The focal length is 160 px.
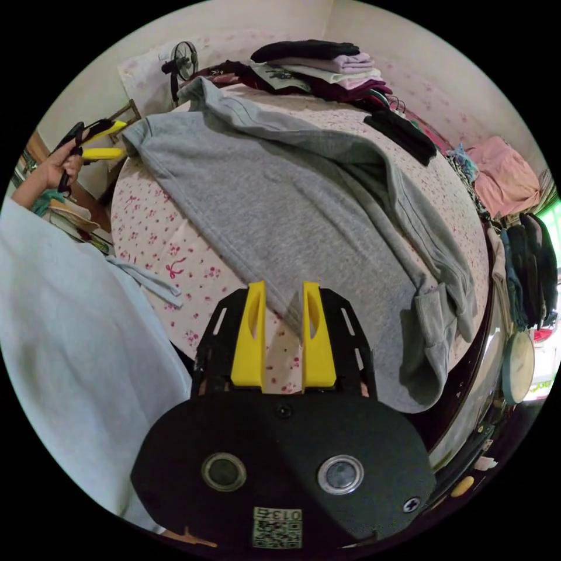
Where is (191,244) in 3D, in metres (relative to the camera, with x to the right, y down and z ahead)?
(-0.132, -0.058, 0.215)

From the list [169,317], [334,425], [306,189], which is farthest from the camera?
[306,189]

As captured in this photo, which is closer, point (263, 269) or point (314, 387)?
point (314, 387)

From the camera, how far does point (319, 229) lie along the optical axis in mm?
224

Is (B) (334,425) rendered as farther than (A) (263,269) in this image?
No

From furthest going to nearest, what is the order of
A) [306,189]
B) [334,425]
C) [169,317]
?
[306,189] > [169,317] > [334,425]

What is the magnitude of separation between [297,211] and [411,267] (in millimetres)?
207

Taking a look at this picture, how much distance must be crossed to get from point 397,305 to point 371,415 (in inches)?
8.73

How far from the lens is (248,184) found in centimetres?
23.4

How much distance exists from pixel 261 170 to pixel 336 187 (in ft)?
0.427

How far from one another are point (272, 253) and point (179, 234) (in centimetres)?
15.0

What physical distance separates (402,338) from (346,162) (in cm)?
31.7

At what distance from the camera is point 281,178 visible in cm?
23.8

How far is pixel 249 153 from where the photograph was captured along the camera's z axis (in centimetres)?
24.5

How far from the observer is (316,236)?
0.222 m

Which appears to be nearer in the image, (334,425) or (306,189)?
(334,425)

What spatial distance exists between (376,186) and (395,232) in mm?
92

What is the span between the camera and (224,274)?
211 millimetres

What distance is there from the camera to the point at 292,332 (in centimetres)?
20.2

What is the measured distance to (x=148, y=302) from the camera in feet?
0.629

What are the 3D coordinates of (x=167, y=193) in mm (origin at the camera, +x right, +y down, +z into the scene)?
(-210, -167, 230)

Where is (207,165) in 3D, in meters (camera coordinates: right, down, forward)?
(-0.138, -0.221, 0.240)

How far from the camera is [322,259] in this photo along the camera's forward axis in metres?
0.217
